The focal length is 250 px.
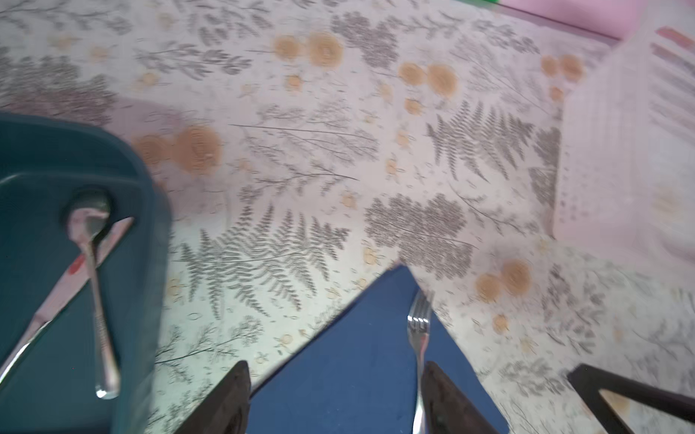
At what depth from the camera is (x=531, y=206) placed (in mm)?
323

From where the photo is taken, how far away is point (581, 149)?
305 millimetres

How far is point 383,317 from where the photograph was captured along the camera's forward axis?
248 mm

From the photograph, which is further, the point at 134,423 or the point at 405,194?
the point at 405,194

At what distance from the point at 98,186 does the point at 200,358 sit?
0.165 m

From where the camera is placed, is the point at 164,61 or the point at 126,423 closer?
the point at 126,423

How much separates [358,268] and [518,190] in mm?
227

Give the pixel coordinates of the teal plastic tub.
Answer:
(34, 158)

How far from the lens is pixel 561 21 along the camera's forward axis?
424 mm

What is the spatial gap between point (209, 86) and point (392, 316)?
28.3 centimetres

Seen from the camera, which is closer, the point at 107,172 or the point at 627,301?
the point at 107,172

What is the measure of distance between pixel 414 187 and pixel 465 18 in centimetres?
23.8

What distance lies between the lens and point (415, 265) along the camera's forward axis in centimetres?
27.1

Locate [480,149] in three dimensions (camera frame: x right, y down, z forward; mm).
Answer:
(162, -77, 320)

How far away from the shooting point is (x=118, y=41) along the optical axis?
0.240 m

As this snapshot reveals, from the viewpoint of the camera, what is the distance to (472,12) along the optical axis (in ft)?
1.178

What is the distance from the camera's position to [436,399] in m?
0.077

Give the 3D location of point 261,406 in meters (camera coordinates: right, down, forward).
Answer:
(-0.074, 0.152, 0.206)
